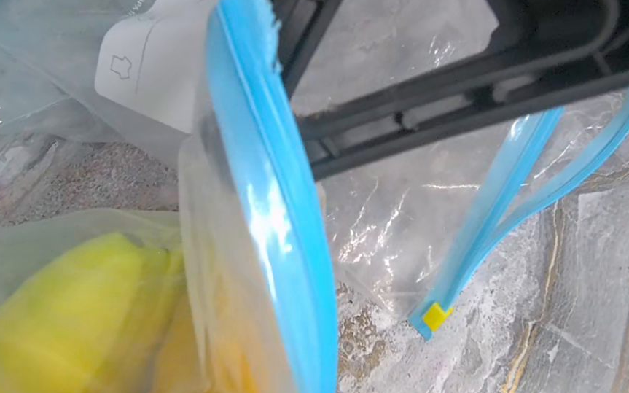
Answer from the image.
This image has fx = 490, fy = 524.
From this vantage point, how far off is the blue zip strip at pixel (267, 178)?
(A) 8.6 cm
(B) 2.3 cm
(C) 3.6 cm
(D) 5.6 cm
(A) 8.6 cm
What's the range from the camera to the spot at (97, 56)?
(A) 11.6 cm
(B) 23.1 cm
(B) 23.1 cm
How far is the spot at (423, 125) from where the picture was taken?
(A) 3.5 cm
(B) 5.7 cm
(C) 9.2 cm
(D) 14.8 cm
(C) 9.2 cm
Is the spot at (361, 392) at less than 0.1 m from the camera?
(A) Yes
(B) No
(B) No
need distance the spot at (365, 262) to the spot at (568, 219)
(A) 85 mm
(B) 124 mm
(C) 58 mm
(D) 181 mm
(B) 124 mm
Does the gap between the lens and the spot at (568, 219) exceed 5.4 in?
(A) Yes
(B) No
(A) Yes
